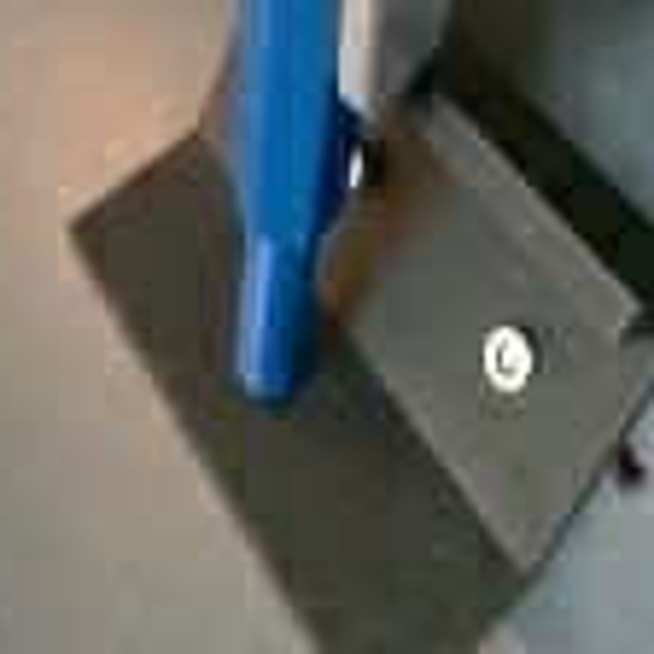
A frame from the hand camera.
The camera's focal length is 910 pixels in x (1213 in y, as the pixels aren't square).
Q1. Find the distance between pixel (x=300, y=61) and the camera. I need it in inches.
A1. 5.6in

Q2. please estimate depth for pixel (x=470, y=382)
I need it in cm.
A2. 19.9cm

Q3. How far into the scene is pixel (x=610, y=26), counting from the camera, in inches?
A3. 7.3in

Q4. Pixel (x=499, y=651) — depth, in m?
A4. 0.206m

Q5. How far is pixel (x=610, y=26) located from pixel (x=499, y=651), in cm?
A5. 10.2cm

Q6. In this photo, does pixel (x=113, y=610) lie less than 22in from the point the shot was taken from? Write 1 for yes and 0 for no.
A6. 1

